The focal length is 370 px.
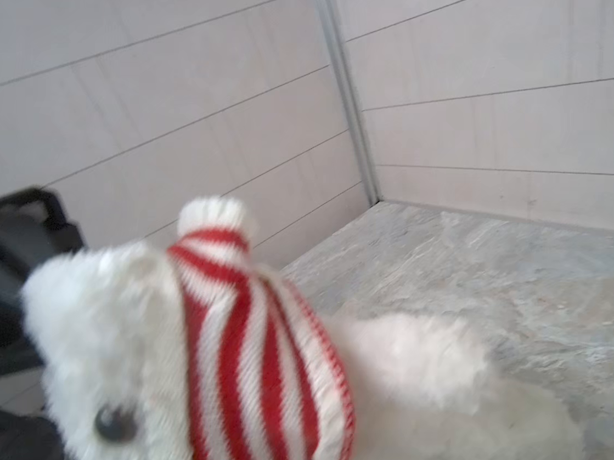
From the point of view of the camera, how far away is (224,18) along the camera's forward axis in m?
0.76

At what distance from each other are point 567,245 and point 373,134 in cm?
49.9

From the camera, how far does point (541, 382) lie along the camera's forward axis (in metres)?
0.34

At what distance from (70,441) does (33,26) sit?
68.3 centimetres

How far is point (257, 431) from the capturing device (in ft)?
0.39

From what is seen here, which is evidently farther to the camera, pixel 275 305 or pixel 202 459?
pixel 275 305

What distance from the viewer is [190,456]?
0.385 ft

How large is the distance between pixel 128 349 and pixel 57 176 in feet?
2.11

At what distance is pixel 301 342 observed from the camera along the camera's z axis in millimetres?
133

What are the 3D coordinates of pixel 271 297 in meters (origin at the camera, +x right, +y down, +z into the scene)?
(-0.013, 0.025, 0.140)

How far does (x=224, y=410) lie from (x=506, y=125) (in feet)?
2.15

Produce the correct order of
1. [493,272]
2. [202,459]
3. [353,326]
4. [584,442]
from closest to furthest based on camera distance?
[202,459]
[353,326]
[584,442]
[493,272]

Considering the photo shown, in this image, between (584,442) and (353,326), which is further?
(584,442)

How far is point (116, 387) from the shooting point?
120 mm

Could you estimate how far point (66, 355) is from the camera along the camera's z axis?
12.3cm

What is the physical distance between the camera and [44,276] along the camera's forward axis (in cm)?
13.5

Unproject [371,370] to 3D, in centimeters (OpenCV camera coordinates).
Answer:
(2.7, 5.6, 14.7)

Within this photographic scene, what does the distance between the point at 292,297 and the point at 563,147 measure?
59.3cm

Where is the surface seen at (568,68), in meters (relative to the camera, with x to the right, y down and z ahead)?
(0.364, -0.206, 0.515)

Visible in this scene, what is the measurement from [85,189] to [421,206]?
622 millimetres

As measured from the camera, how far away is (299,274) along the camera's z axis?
73.6cm

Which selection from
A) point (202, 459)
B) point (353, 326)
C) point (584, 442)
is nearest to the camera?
point (202, 459)
